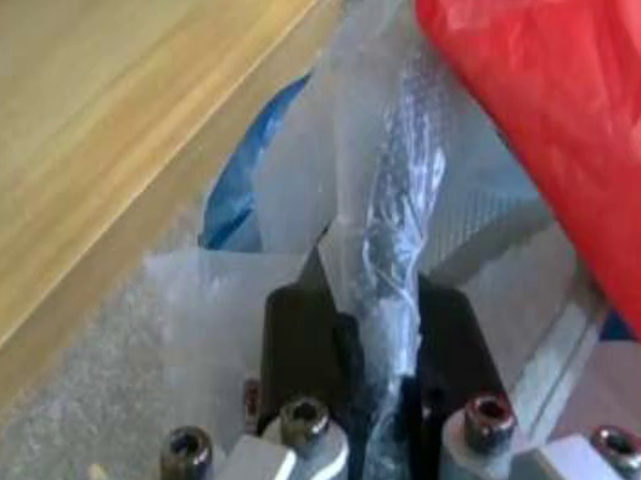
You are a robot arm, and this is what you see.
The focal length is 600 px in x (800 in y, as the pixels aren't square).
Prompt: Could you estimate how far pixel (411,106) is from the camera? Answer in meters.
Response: It's about 0.125 m away.

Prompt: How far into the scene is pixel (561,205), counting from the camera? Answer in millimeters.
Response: Roughly 111 mm from the viewpoint.

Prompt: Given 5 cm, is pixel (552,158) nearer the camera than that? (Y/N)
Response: N

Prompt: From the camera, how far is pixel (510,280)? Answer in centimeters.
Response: 14.2 cm or so.

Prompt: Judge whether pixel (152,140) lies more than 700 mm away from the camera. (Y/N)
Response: N

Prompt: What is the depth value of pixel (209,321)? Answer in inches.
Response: I'd estimate 6.1 in.

